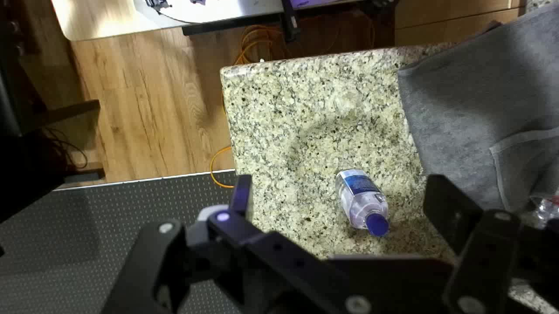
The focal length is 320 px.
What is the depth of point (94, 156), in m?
1.544
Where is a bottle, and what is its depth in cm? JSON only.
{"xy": [364, 204], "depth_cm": 51.0}
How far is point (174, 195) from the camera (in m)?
1.615
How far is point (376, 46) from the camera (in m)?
1.335
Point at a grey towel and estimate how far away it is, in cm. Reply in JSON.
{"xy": [480, 90], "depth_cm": 59.8}
